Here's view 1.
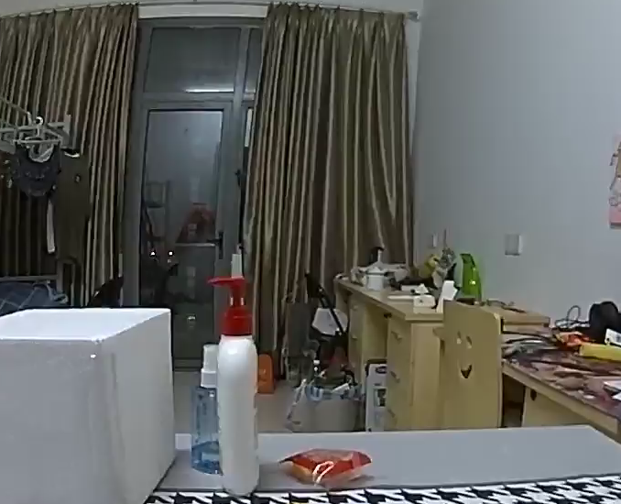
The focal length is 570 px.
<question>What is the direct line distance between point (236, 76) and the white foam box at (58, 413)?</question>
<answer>4.04m</answer>
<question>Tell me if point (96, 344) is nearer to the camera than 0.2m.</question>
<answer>nope</answer>
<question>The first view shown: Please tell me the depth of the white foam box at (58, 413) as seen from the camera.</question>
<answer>0.40m</answer>
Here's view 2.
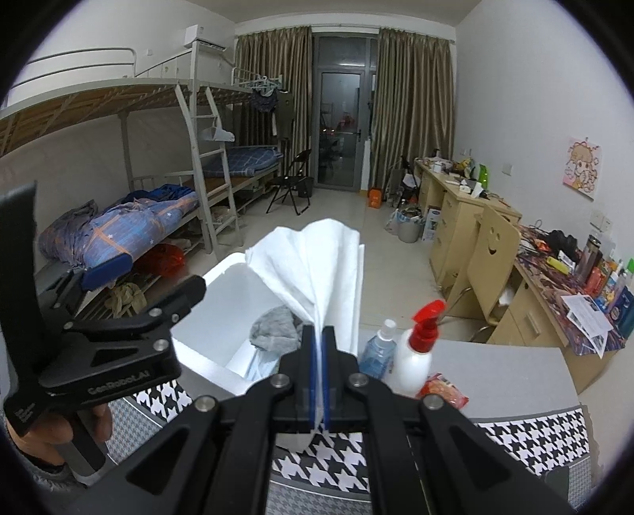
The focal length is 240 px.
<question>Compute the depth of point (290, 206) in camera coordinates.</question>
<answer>3.04m</answer>
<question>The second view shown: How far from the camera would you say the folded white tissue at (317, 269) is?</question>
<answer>0.14m</answer>
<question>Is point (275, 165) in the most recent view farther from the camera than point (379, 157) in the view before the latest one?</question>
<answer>nope</answer>
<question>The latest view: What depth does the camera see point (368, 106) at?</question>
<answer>2.93m</answer>
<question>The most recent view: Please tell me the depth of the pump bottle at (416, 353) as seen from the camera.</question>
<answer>0.21m</answer>
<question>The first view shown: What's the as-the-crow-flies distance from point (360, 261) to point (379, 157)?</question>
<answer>0.78m</answer>
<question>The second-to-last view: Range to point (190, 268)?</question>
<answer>4.13m</answer>
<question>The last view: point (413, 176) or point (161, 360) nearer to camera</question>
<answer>point (161, 360)</answer>
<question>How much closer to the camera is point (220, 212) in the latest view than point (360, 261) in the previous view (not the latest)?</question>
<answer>1.87m</answer>
